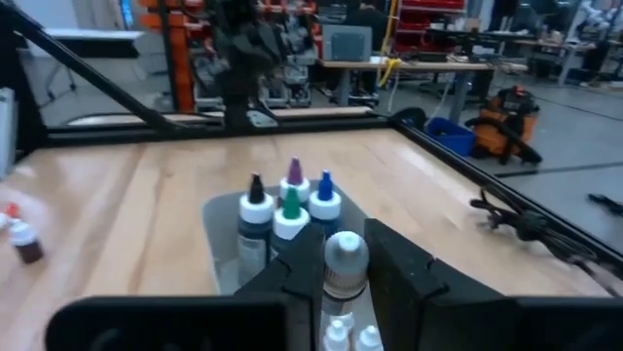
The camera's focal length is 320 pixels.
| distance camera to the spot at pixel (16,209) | 0.386m |
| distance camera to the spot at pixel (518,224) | 0.371m |
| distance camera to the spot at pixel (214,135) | 0.639m |
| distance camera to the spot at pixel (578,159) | 2.749m |
